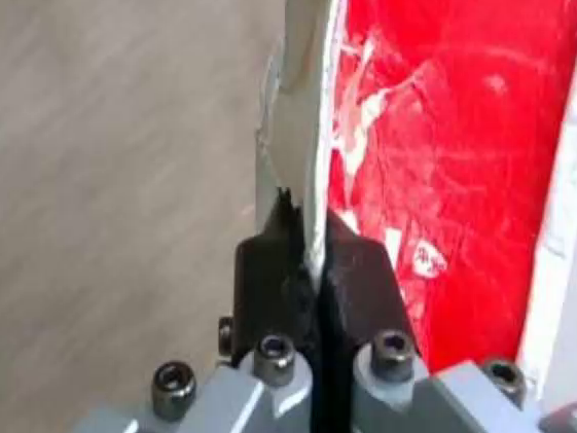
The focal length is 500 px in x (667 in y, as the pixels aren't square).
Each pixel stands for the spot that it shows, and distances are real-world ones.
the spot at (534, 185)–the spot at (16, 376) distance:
21.3 centimeters.
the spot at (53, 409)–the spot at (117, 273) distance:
7.1 centimeters.
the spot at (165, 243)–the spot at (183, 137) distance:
7.7 centimeters.
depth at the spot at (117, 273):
27.8 centimeters.
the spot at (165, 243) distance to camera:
31.7 centimeters.
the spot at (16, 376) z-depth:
21.5 centimeters.
